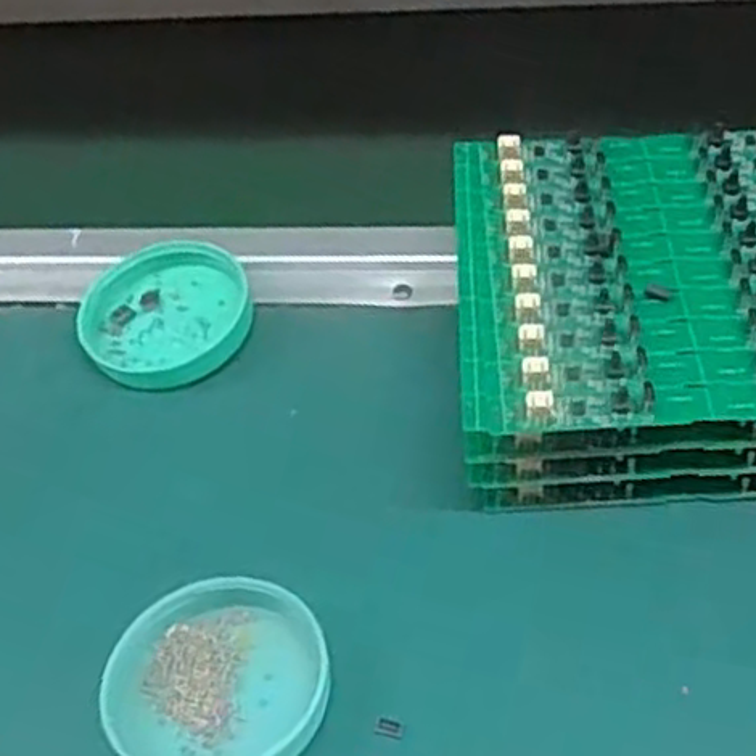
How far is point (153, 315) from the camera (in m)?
0.422
